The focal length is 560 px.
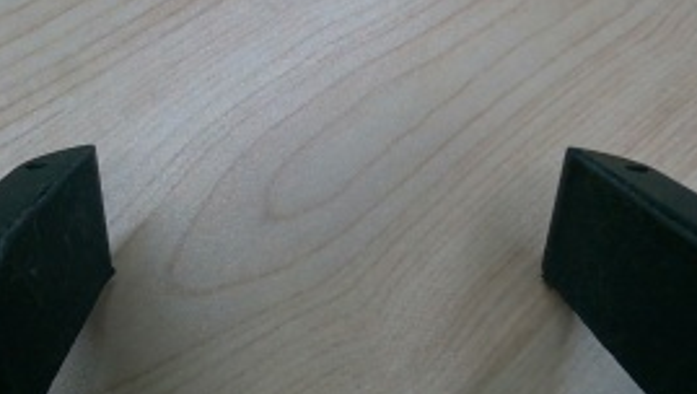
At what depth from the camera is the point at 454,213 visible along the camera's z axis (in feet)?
0.359

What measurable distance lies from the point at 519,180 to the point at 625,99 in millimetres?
32

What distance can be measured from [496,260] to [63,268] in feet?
0.242

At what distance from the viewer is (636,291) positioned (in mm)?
79

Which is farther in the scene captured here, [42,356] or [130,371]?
[130,371]

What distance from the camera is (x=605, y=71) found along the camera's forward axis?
0.417 ft

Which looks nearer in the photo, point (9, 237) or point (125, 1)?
point (9, 237)

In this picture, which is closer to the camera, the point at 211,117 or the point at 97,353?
the point at 97,353

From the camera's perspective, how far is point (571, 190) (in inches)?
3.61

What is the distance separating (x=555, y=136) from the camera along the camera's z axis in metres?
0.119

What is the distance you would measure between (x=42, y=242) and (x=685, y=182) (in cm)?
11.6

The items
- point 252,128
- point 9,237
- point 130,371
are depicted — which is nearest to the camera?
point 9,237

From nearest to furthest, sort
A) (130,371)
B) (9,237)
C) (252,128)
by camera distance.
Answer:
(9,237), (130,371), (252,128)

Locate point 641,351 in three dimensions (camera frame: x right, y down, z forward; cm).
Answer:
(3.9, 2.1, 7.9)

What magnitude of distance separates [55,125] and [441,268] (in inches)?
3.18

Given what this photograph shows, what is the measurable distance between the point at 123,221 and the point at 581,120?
94mm

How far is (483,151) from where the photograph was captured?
0.380 ft

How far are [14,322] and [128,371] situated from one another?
0.032 meters

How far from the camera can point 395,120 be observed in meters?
0.117

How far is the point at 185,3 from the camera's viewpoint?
125 millimetres

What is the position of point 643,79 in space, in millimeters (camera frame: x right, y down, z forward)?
(63, -25, 127)

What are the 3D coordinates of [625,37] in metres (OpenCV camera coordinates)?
(0.061, -0.035, 0.132)

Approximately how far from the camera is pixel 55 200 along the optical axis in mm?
73
